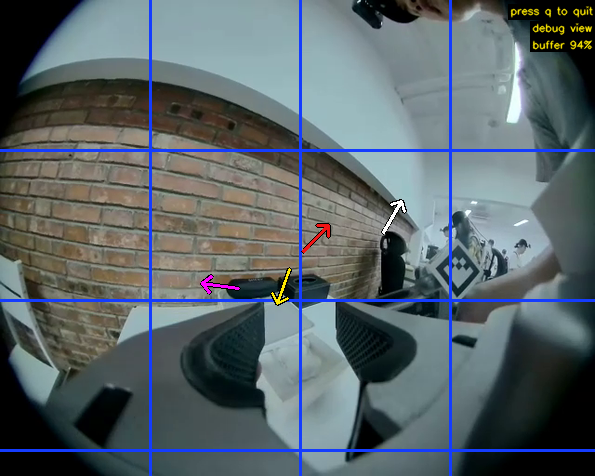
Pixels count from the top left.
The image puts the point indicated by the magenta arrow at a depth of 15.5 in.
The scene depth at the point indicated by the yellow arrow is 15.7 in.
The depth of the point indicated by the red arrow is 28.2 in.
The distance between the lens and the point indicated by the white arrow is 42.2 in.
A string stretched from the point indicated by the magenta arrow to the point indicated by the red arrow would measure 23.9 in.
